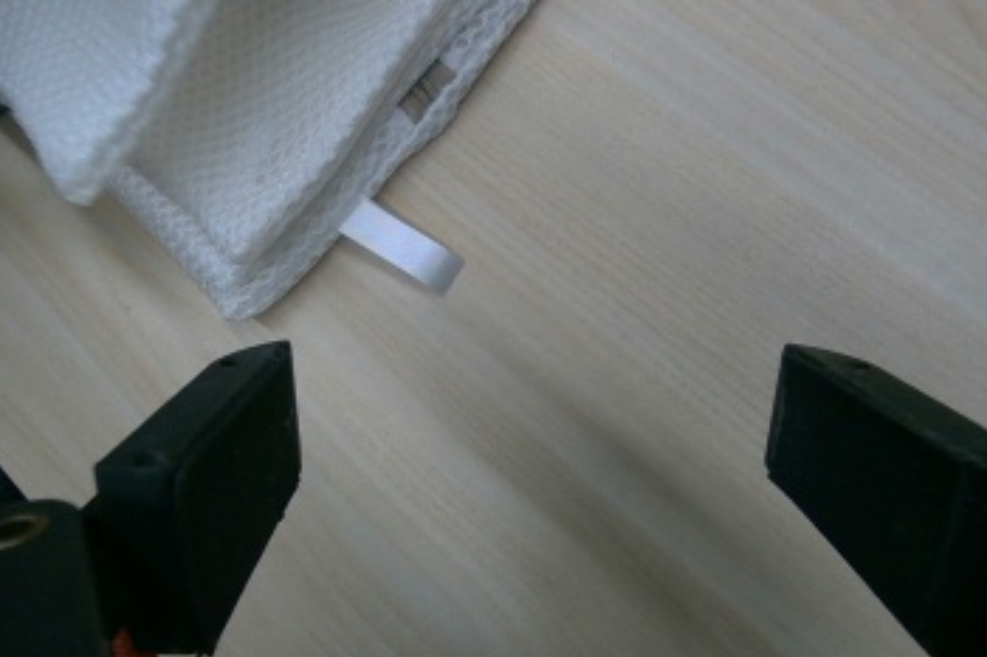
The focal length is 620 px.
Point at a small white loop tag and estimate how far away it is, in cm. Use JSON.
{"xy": [401, 252], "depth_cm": 15.7}
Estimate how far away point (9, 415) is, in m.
0.180
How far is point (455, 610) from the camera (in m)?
0.146
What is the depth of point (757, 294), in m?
0.139
